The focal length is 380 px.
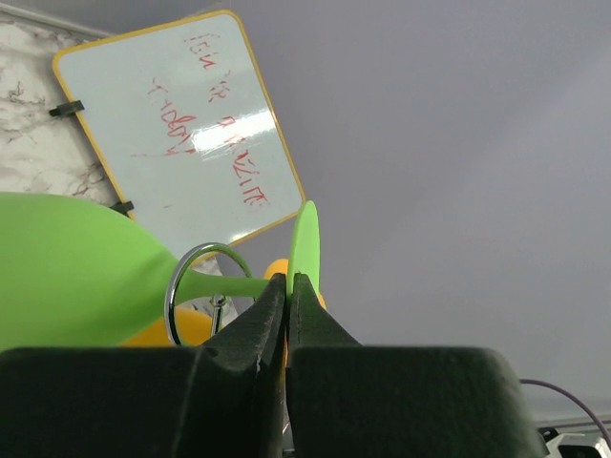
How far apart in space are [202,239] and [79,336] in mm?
479

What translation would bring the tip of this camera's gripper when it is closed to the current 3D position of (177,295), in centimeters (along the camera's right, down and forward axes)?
(-5.0, 0.8, 1.2)

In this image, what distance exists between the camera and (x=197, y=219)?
605 millimetres

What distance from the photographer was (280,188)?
0.658m

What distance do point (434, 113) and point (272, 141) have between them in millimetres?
300

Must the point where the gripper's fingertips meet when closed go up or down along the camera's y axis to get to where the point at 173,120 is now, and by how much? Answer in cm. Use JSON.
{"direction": "up", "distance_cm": 19.1}

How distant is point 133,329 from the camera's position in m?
0.159

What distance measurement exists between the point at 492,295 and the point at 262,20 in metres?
0.701

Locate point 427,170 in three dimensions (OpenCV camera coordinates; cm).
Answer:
(22.5, -12.0, 71.0)

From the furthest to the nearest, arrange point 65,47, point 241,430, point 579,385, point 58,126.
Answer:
point 579,385 → point 65,47 → point 58,126 → point 241,430

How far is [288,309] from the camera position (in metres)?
0.112

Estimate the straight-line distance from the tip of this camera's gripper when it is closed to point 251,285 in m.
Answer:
0.019

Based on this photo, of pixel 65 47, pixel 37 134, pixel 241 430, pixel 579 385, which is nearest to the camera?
pixel 241 430

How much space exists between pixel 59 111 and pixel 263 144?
0.293m

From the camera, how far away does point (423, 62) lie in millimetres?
656

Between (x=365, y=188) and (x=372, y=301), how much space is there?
25.2cm

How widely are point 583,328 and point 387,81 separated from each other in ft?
2.027

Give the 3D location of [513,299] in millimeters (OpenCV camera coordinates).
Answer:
(412, 132, 748)

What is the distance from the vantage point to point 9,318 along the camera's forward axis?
132 mm

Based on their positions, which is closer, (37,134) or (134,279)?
(134,279)

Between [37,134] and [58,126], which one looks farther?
[58,126]

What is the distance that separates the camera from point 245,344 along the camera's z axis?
7.9cm

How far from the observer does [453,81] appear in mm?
653

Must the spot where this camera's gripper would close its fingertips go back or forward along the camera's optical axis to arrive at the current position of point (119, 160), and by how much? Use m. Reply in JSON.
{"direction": "forward", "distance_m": 0.396}

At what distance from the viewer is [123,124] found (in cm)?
54.0

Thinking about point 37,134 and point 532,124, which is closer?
point 37,134

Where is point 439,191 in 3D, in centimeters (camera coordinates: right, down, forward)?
(25.1, -8.1, 71.6)
